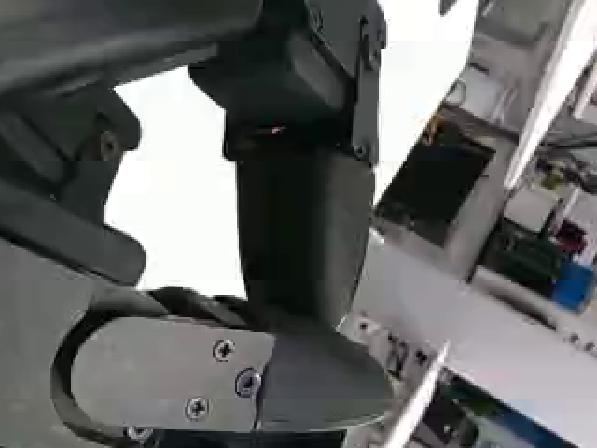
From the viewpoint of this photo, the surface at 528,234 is 4.93 m away.
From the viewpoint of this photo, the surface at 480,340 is 3.09 m away.
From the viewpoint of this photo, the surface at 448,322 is 3.15 m away.
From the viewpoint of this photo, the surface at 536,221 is 4.97 m away.
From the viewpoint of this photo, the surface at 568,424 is 2.90 m away.
